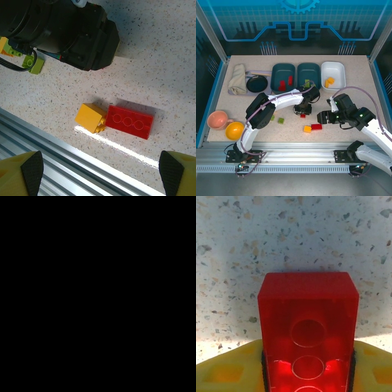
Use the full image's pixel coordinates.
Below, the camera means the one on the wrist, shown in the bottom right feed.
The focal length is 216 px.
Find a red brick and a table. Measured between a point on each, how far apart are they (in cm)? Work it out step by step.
Red brick: at (308, 329), depth ≈ 7.2 cm
Table: at (295, 197), depth ≈ 7.6 cm
Gap in the image plane ≈ 4.6 cm
Depth gap = 7.6 − 7.2 = 0.4 cm
Straight-line distance = √(gap in the image plane² + depth gap²) = √(4.6² + 0.4²) = 4.6 cm
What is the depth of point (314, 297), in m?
0.069
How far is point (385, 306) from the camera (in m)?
0.095
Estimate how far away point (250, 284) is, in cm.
8.9
